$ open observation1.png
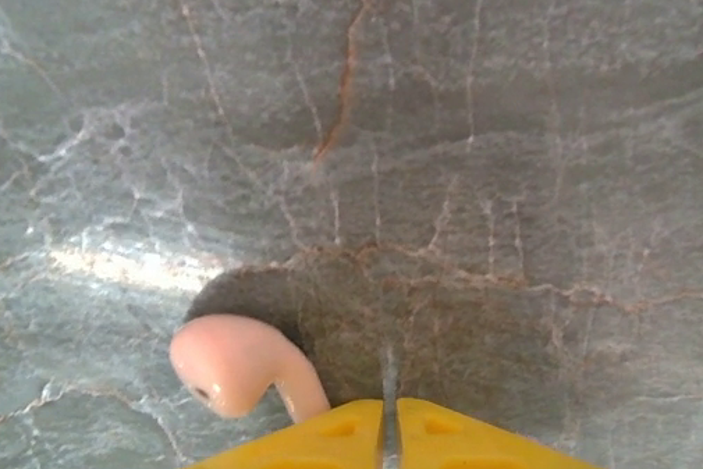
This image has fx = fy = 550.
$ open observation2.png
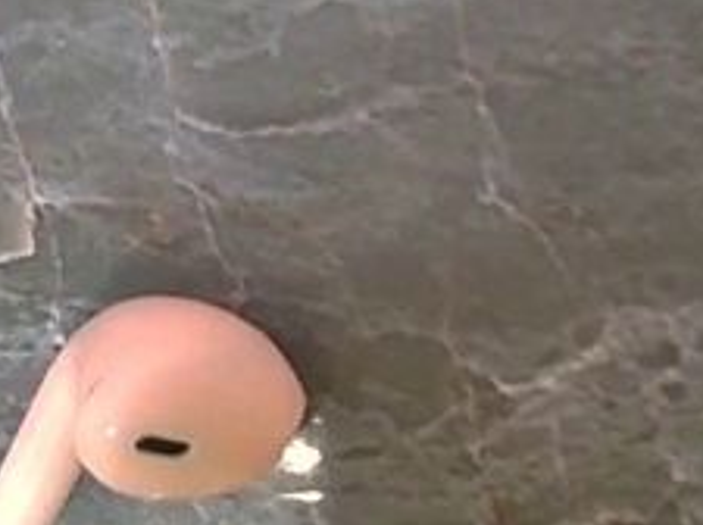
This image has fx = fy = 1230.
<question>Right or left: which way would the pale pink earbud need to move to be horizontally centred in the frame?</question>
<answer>right</answer>
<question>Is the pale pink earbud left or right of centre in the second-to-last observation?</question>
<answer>left</answer>
